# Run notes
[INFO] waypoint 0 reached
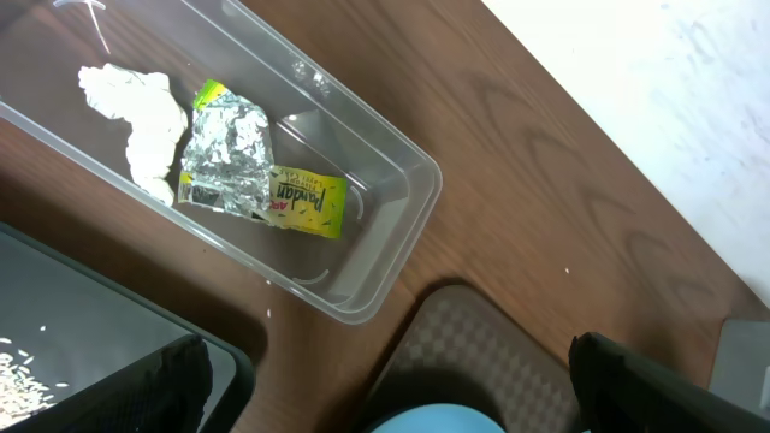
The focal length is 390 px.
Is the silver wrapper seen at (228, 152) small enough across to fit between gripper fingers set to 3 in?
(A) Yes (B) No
(A) Yes
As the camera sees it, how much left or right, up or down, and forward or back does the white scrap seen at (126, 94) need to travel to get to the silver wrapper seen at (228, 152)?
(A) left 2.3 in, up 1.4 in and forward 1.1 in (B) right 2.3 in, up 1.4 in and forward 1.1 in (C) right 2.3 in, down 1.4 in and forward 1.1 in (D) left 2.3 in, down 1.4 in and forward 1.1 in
(C) right 2.3 in, down 1.4 in and forward 1.1 in
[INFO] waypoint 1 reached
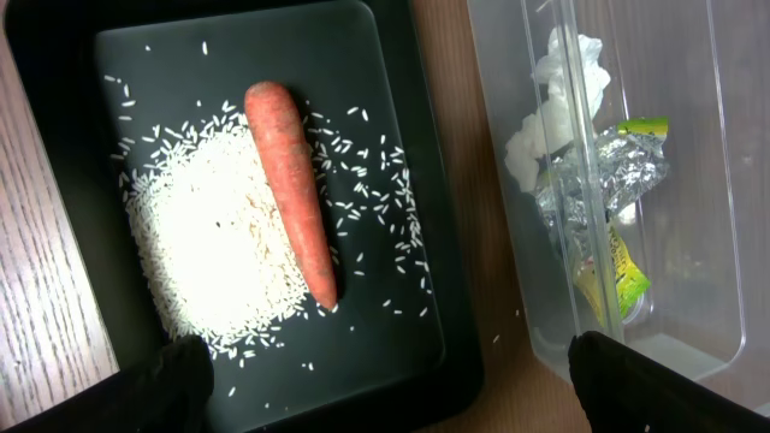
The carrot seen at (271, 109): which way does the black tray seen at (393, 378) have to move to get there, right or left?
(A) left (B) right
(A) left
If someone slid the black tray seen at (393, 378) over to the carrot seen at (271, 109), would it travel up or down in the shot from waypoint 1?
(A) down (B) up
(B) up
